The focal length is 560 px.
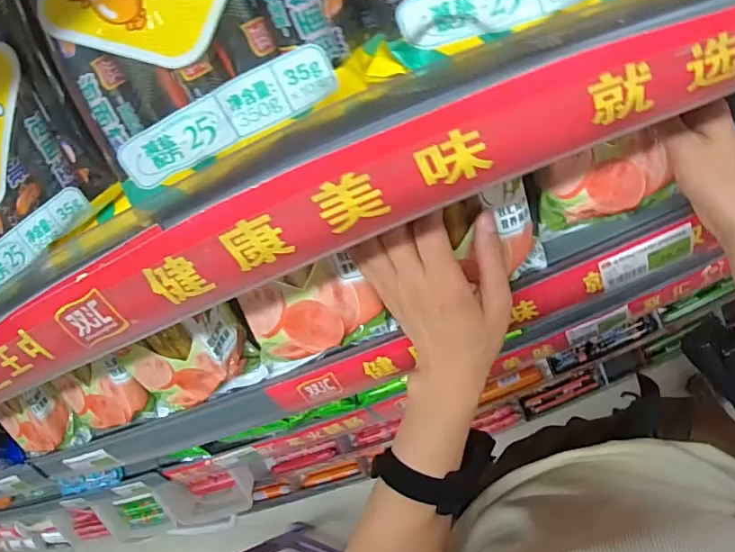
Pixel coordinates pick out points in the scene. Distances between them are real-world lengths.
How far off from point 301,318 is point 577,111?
282 millimetres

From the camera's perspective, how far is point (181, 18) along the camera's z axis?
0.494 ft

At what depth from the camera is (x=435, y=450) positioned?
0.369 meters

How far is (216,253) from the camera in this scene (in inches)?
8.41

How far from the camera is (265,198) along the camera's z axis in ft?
0.646

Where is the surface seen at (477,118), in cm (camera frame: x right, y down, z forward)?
(3.6, -5.3, 18.0)

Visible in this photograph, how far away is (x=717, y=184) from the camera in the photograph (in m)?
0.293

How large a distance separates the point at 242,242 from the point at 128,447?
0.412 meters

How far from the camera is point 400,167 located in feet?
0.632

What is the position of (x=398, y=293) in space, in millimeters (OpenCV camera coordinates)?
(20, 11, 356)

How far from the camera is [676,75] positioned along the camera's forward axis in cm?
17.0

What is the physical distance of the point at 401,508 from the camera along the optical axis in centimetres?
37.3

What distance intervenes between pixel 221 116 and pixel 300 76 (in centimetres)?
3.0

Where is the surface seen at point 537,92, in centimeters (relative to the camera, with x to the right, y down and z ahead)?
(5.6, -6.2, 17.3)

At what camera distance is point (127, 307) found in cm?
23.2
